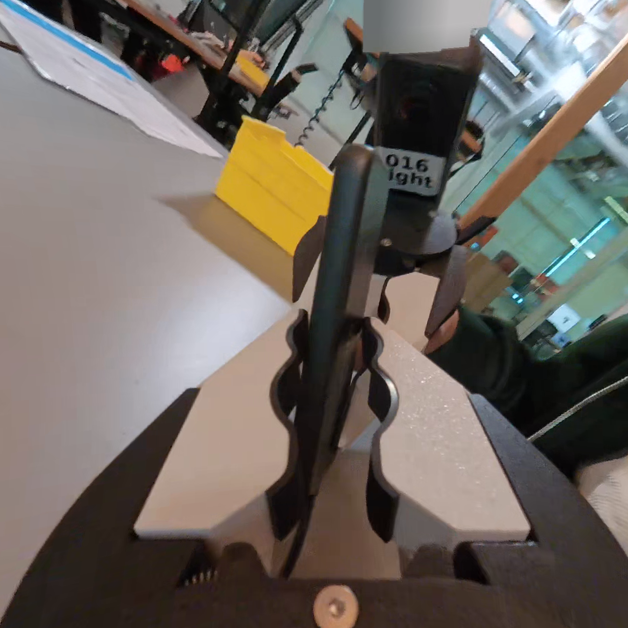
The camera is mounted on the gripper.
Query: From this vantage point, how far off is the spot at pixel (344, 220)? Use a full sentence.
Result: From where the picture was taken, the spot at pixel (344, 220) is about 11.4 cm away.
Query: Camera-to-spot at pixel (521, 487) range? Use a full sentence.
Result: In this image, the depth of the spot at pixel (521, 487) is roughly 6.5 cm.
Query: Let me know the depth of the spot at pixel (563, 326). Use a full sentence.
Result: Looking through the camera, the spot at pixel (563, 326) is about 446.1 cm away.
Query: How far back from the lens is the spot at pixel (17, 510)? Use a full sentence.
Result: By my estimate, the spot at pixel (17, 510) is 13.4 cm from the camera.
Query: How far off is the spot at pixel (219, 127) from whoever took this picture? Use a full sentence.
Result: The estimated depth of the spot at pixel (219, 127) from the camera is 404.0 cm.
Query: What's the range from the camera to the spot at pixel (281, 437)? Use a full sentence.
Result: The depth of the spot at pixel (281, 437) is 7.9 cm.
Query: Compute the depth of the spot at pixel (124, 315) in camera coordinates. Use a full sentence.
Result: The spot at pixel (124, 315) sits 24.6 cm from the camera.
